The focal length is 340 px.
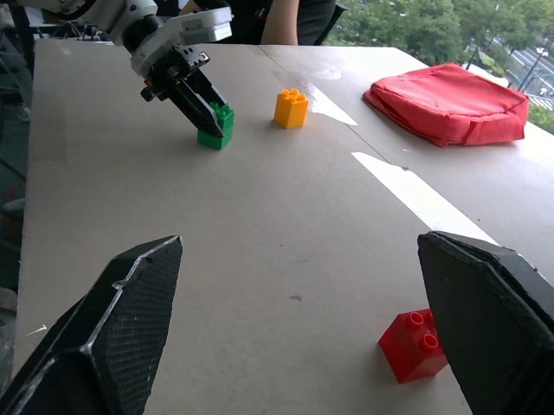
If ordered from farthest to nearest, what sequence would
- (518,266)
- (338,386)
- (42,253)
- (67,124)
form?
(67,124) > (42,253) > (338,386) > (518,266)

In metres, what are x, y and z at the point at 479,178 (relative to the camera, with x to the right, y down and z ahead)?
(0.265, -0.037, 0.429)

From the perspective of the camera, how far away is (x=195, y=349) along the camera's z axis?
0.705 ft

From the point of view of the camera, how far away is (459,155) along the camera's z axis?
470 mm

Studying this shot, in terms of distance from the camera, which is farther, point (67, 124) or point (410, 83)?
point (410, 83)

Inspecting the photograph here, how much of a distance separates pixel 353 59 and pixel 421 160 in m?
0.373

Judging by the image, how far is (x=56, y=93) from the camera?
42.1 cm

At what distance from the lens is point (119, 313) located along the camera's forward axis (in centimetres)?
6.4

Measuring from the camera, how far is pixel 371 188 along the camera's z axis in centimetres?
37.5

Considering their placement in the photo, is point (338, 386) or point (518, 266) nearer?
point (518, 266)

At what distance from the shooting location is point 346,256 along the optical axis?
0.957 ft

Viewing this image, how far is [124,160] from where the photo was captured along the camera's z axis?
34.5cm

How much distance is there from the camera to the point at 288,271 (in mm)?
272

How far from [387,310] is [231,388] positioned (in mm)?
129

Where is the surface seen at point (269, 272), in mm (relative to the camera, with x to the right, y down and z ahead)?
(-2, 52, 268)

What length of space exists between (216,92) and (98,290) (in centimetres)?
35.5

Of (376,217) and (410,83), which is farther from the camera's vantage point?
(410,83)

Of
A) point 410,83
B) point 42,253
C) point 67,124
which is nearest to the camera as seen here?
point 42,253

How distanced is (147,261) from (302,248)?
0.725 ft

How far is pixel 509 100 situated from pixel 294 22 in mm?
518

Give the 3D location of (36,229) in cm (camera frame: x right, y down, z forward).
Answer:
(-18.7, 1.8, 26.5)

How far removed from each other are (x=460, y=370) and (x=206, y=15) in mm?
312

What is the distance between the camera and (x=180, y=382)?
0.653 feet
